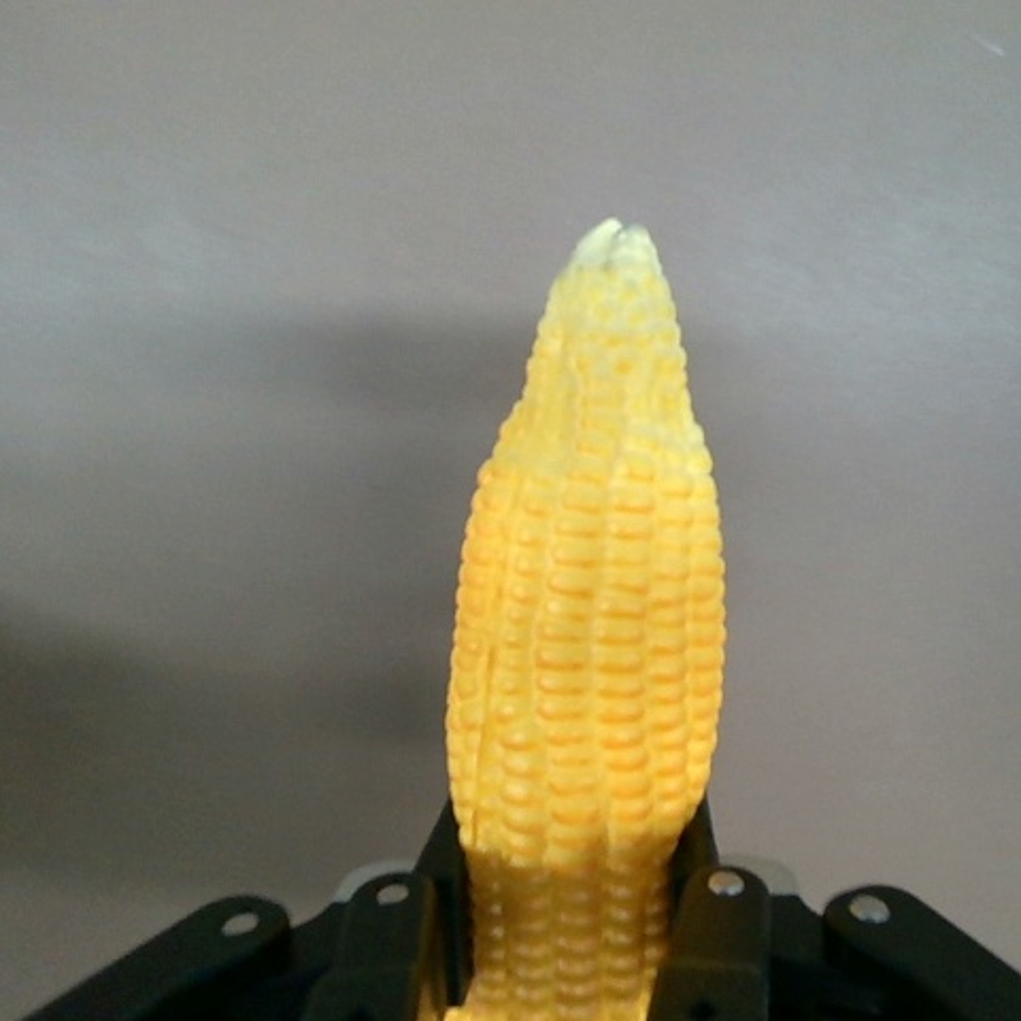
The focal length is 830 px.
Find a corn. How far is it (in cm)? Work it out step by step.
Pixel: (590, 605)
Endpoints: (457, 615), (725, 632)
Apparent size = sqrt((725 - 457)^2 + (632 - 615)^2) = 269 px
Physical size: about 4.1 cm
Distance from the camera = focal length * physical size / apparent size = 830 * 4.1 / 269 = 12.7 cm
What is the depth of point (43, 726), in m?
0.40
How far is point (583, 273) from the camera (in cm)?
12.4
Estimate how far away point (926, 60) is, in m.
0.30
